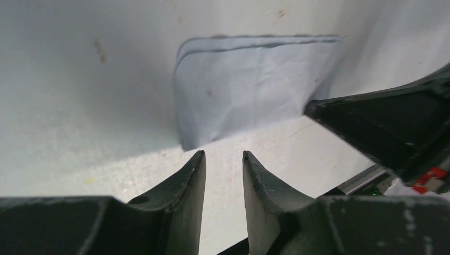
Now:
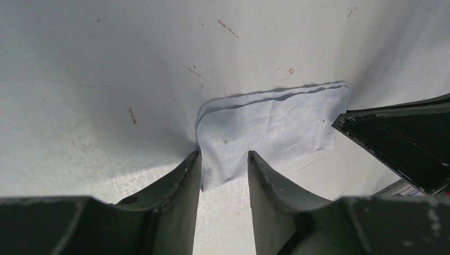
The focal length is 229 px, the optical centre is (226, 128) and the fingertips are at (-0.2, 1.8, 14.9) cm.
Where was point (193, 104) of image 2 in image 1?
[171, 42]
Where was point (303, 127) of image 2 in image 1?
[295, 85]
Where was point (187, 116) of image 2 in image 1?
[166, 55]
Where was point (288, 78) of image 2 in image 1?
[278, 22]
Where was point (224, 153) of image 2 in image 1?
[208, 107]
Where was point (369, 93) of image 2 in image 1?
[364, 52]
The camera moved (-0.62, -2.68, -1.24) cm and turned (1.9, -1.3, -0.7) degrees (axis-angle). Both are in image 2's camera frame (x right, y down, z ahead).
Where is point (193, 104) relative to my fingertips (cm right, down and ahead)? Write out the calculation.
In image 1: (171, 42)
Lens distortion: small
Without the rotation = (171, 42) rotated by (-1.9, 1.3, 0.7) degrees = (178, 50)
Shift in y = 50 - 104 = -54 px
Pixels from centre = 50 - 128 = -78 px
Depth = (focal length · move down - pixels from centre · move ahead) / shift = (229 · (-2.68) - (-78) · (-1.24)) / (-54) = (-613.72 - 96.72) / (-54) = -710.44 / (-54) = 13.2 cm
Right of the camera = (x - centre x) · depth / focal length = (193 - 226) · 13.2 / 229 = -1.9 cm
Down from the camera = (y - centre y) · depth / focal length = (104 - 128) · 13.2 / 229 = -1.4 cm
Offset = (right, down, depth) - fingertips = (-1.9, -1.4, 13.2) - (-0.2, 1.8, 14.9) = (-1.7, -3.2, -1.7) cm
If I closed now, would that point be between the fingertips? no
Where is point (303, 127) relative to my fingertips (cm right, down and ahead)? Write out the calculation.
In image 1: (295, 85)
Lens distortion: small
Without the rotation = (295, 85) rotated by (-1.9, 1.3, 0.7) degrees = (301, 93)
Shift in y = 93 - 127 = -34 px
Pixels from centre = 93 - 128 = -35 px
Depth = (focal length · move down - pixels from centre · move ahead) / shift = (229 · (-2.68) - (-35) · (-1.24)) / (-34) = (-613.72 - 43.4) / (-34) = -657.12 / (-34) = 19.3 cm
Right of the camera = (x - centre x) · depth / focal length = (303 - 226) · 19.3 / 229 = 6.5 cm
Down from the camera = (y - centre y) · depth / focal length = (127 - 128) · 19.3 / 229 = -0.1 cm
Offset = (right, down, depth) - fingertips = (6.5, -0.1, 19.3) - (-0.2, 1.8, 14.9) = (6.7, -1.9, 4.4) cm
If I closed now, would that point be between the fingertips? no
